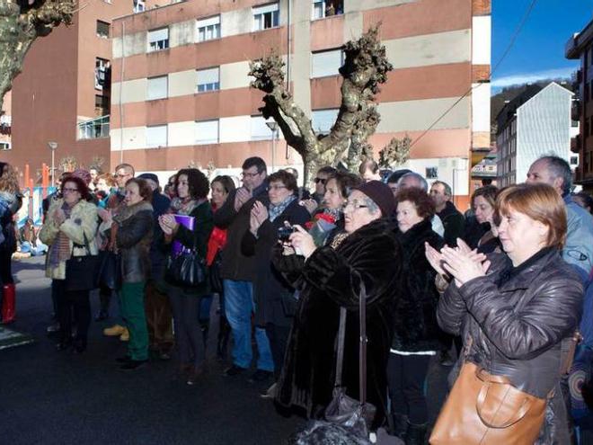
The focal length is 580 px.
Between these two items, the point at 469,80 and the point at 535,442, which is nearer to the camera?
the point at 535,442

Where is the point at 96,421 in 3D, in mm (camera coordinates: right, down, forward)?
(-1559, 1549, 4407)

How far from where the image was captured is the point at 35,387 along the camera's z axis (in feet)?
16.8

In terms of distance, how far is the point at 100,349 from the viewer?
6464 mm

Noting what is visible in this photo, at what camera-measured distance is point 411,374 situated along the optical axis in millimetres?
3892

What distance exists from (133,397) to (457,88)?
79.7 ft

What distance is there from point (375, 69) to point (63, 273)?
933cm

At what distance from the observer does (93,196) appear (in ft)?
22.6

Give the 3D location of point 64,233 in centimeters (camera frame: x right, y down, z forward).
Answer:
(-245, 11, 595)

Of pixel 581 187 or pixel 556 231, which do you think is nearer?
pixel 556 231

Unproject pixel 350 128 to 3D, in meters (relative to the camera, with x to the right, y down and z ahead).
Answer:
(1.25, -2.18, 13.43)

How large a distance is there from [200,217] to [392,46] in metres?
24.1

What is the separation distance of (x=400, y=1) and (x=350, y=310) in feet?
88.4

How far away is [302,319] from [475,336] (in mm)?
1156

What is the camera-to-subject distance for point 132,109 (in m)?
35.4

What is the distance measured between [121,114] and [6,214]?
2959cm

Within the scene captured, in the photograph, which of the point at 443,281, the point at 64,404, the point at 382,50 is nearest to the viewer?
the point at 443,281

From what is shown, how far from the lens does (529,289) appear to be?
2491 millimetres

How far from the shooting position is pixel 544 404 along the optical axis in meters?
2.41

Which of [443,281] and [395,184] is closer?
[443,281]

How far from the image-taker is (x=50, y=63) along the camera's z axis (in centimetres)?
3887

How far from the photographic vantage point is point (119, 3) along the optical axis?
39279mm

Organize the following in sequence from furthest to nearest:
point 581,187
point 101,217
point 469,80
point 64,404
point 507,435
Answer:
point 581,187 > point 469,80 > point 101,217 > point 64,404 > point 507,435
